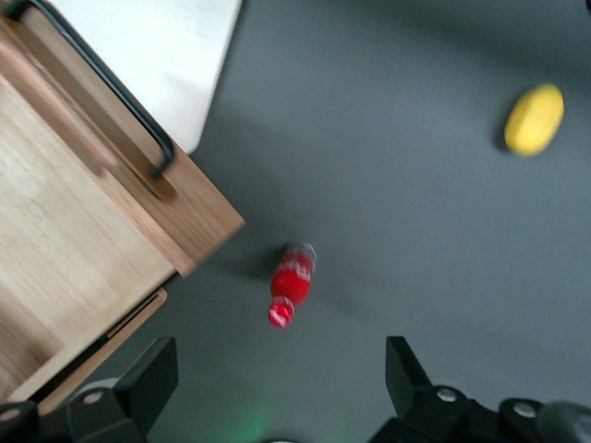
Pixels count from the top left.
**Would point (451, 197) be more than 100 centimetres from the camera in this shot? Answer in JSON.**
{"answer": false}

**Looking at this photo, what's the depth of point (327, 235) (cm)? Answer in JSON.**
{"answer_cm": 57.5}

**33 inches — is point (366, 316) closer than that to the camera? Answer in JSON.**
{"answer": true}

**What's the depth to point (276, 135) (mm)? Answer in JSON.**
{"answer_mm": 539}

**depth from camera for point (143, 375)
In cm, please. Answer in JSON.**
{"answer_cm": 11.4}

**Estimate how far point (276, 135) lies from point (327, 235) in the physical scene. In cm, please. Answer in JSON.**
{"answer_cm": 17.7}

